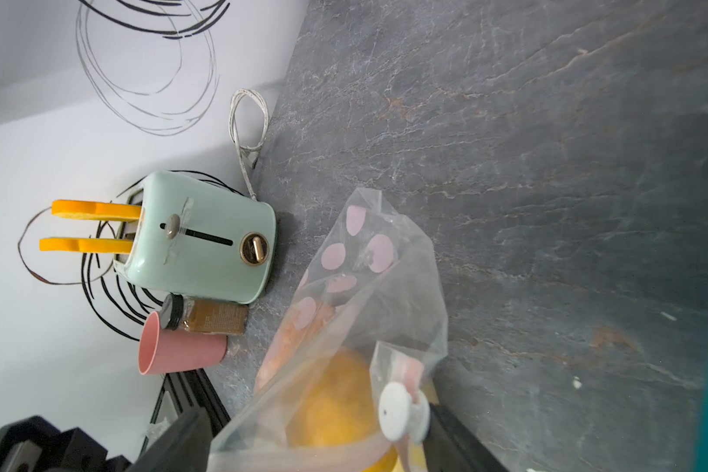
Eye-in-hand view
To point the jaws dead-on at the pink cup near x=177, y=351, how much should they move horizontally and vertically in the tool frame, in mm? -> 185 mm left, 193 mm down
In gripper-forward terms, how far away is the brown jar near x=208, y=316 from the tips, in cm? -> approx. 25 cm
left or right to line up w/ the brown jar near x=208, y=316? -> left
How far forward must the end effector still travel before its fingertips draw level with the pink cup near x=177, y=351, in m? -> approx. 0.23 m
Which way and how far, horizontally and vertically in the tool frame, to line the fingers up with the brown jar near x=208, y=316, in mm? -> 143 mm left, 153 mm down
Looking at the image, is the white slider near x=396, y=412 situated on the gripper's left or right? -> right
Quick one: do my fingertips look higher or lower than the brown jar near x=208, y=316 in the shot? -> lower
